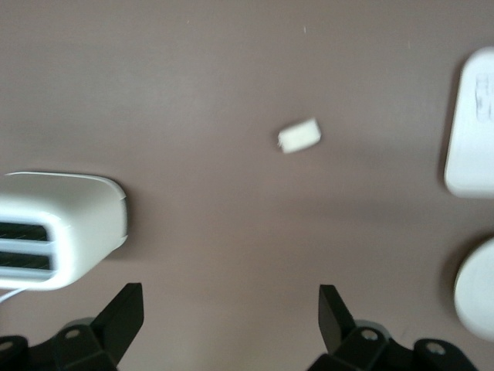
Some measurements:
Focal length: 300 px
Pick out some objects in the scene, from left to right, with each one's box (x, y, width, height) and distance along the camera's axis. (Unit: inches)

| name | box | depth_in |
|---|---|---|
| white rounded rectangular device | [0, 172, 127, 118] | 14.7 |
| small white block | [278, 118, 43, 35] | 18.4 |
| white round object | [455, 239, 39, 103] | 21.0 |

